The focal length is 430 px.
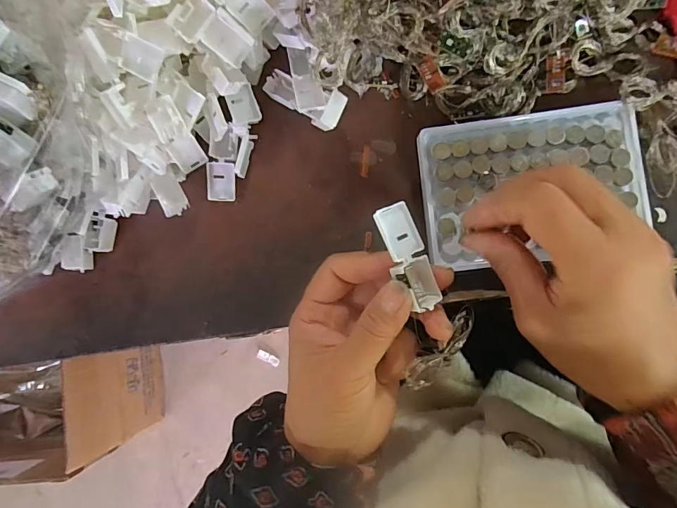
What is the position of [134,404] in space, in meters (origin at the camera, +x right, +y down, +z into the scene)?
(-0.452, 0.334, 0.943)

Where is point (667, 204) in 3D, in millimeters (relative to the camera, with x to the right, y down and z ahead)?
(209, -32, 271)

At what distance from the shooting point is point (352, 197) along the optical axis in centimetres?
30.2

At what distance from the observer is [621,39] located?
272 mm

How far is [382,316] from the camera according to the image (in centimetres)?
21.6

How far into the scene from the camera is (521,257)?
0.709 feet

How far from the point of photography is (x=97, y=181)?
0.286 m

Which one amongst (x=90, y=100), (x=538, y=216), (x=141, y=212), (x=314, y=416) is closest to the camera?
(x=538, y=216)

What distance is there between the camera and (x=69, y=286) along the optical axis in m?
0.326

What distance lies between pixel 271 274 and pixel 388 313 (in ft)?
0.400

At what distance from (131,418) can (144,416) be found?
0.136 feet

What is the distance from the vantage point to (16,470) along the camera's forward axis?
0.837 metres

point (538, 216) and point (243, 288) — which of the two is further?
point (243, 288)

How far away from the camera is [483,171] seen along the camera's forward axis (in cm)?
26.9

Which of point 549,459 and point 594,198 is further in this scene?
point 549,459

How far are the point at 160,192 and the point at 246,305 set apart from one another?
0.323ft

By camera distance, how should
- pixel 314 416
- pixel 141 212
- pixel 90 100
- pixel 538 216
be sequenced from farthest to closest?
pixel 141 212
pixel 90 100
pixel 314 416
pixel 538 216

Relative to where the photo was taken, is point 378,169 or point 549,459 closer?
point 549,459

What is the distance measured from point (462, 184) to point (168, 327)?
23.2 centimetres

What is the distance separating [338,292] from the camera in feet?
0.797

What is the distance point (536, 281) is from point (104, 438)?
921 mm

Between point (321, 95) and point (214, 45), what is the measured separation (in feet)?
0.242

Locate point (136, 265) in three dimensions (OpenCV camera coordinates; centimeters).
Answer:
(-15.1, 0.9, 31.9)
